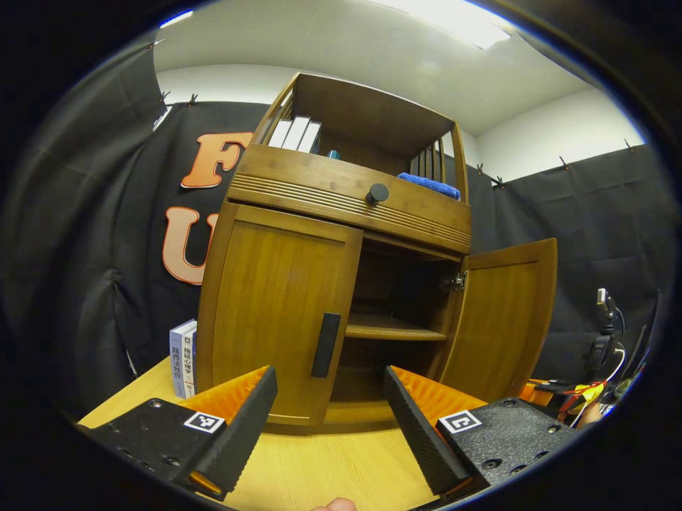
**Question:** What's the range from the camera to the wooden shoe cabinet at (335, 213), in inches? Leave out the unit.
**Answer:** 16.3

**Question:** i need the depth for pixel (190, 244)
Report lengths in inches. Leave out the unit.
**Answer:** 27.9

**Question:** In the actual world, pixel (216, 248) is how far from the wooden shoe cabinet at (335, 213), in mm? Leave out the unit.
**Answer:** 229

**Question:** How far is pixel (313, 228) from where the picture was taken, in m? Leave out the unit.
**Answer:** 0.404

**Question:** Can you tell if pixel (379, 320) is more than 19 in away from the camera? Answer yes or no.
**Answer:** Yes

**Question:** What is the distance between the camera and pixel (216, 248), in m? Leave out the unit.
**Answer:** 0.358

